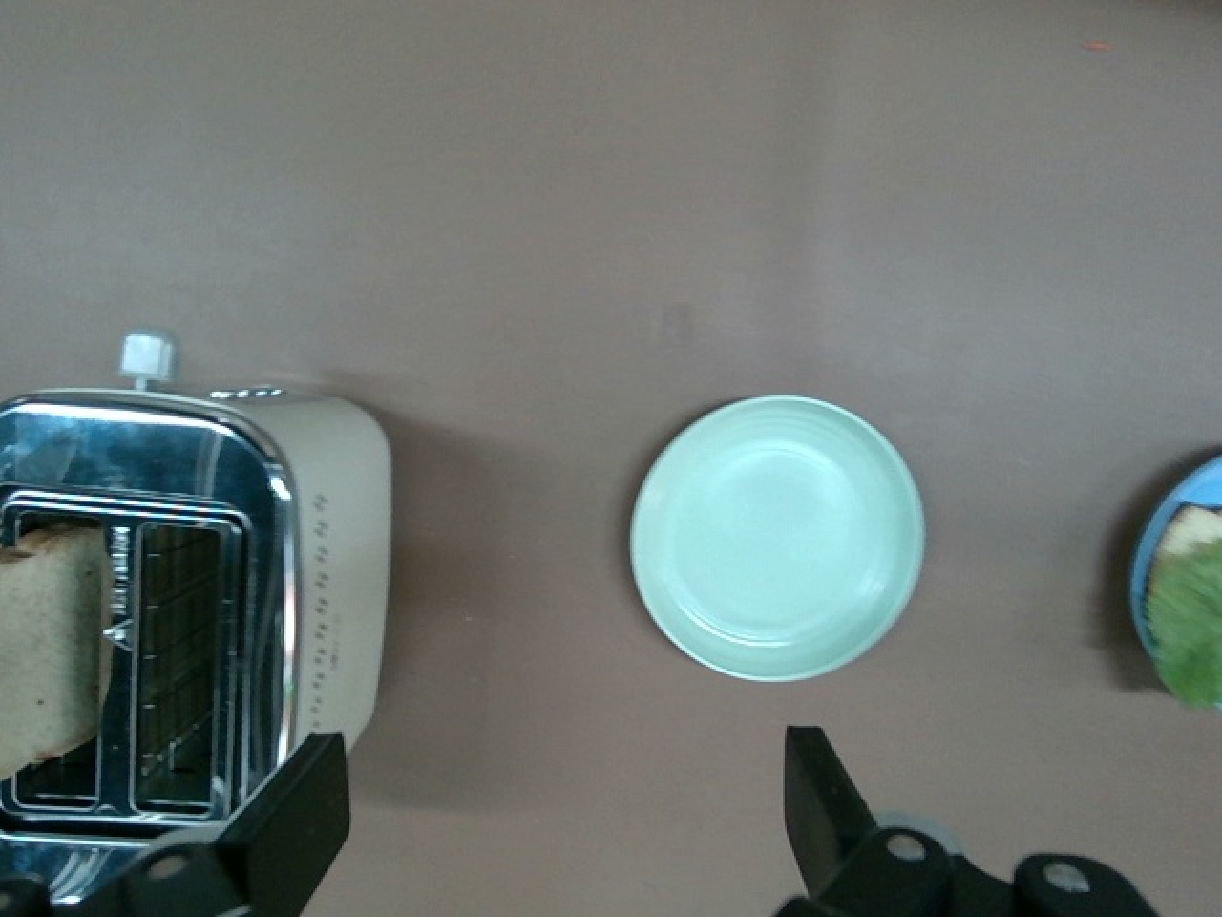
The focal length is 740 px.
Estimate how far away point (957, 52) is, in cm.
49.5
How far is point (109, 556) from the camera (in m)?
0.328
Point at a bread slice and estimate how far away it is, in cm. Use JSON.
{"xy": [48, 640], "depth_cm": 32.4}
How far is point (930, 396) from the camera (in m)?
0.523
